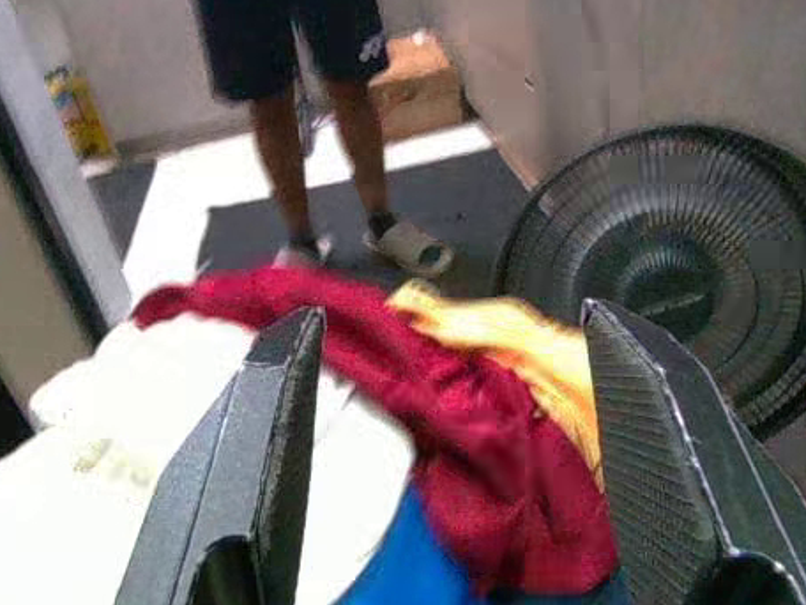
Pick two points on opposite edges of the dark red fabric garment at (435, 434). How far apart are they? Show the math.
Physical size: about 26.9 cm
Opposite edges: (228, 273), (611, 572)
Size in pixels = sqrt((611 - 228)^2 + (572 - 273)^2) = 486 px
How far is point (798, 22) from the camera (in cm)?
73.3
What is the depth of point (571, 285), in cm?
69.0
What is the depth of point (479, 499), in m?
0.347
